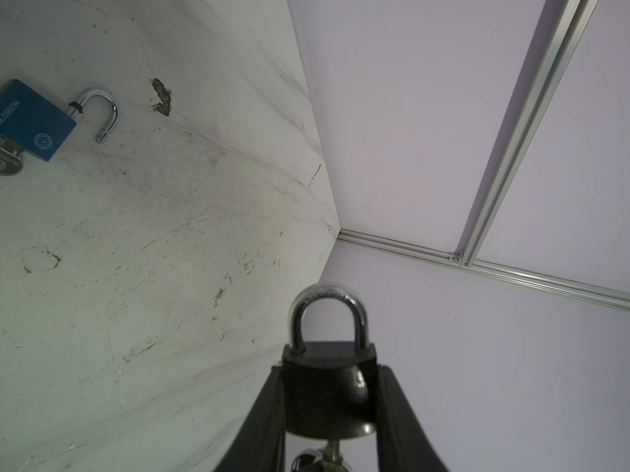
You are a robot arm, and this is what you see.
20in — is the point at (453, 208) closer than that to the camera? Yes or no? No.
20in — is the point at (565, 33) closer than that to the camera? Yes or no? Yes.
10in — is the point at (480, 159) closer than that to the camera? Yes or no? No.
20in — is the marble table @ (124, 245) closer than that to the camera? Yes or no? Yes.
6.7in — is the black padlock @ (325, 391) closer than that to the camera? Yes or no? Yes.
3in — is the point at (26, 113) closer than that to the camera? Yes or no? No.
